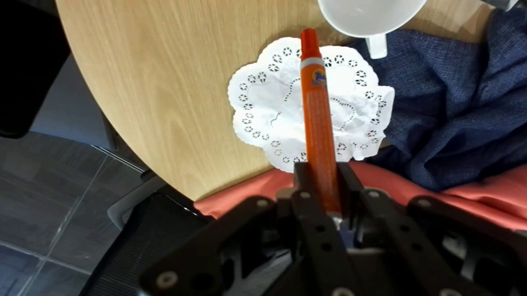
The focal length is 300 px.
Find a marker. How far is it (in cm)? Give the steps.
Position in the image: (319, 123)
Opposite edges: (305, 123), (330, 120)
Size in pixels = sqrt((330 - 305)**2 + (123 - 120)**2) = 25 px
True size ~ 1.4 cm
Depth = focal length * true size / size in pixels = 300 * 1.4 / 25 = 16.8 cm
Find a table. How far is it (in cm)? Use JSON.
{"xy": [140, 78], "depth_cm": 41.3}
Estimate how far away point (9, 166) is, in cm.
162.3
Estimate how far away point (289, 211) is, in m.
0.124
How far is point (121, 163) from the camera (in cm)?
158.4
